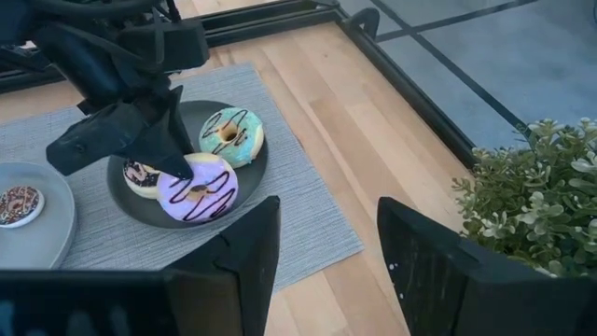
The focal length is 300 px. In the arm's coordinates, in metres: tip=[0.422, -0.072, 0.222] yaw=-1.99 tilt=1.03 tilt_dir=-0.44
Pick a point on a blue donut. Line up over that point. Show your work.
Blue donut: at (230, 134)
Spot straight below the gripper: (302, 333)
Gap right in the picture ≈ -0.093 m
Gap up in the picture ≈ 0.223 m
Picture right, in the arm's axes = (cos(yaw), sin(yaw)) = (cos(-1.99), sin(-1.99)) = (-0.407, -0.913)
Picture up, in the arm's axes = (-sin(yaw), cos(yaw)) = (0.913, -0.407)
Move = gap right × picture right + gap up × picture up = -0.093 × (-0.407, -0.913) + 0.223 × (0.913, -0.407) = (0.241, -0.006) m
Goal = tip + move = (0.422, -0.072) + (0.241, -0.006) = (0.663, -0.078) m
Length of the move = √(0.241² + (-0.006)²) = 0.241 m
Lined up to begin with (within 0.02 m)? 0.241 ≥ 0.02, so no
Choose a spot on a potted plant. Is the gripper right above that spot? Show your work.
Potted plant: at (515, 192)
Spot straight below the gripper: (302, 333)
Gap right in the picture ≈ 0.145 m
Gap up in the picture ≈ 0.063 m
Picture right, in the arm's axes = (cos(yaw), sin(yaw)) = (cos(-1.99), sin(-1.99)) = (-0.407, -0.913)
Picture up, in the arm's axes = (-sin(yaw), cos(yaw)) = (0.913, -0.407)
Move = gap right × picture right + gap up × picture up = 0.145 × (-0.407, -0.913) + 0.063 × (0.913, -0.407) = (-0.001, -0.158) m
Goal = tip + move = (0.422, -0.072) + (-0.001, -0.158) = (0.421, -0.230) m
Length of the move = √((-0.001)² + (-0.158)²) = 0.158 m
Lined up (within 0.02 m)? 0.158 ≥ 0.02, so no
